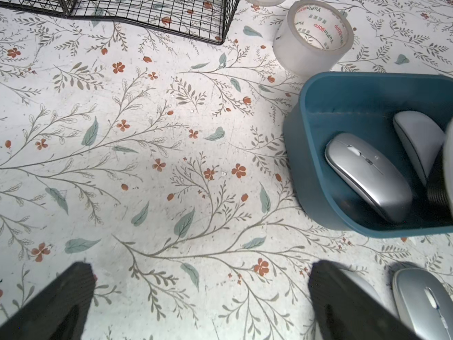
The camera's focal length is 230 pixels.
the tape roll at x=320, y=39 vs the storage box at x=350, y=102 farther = tape roll
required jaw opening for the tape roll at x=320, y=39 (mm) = 88
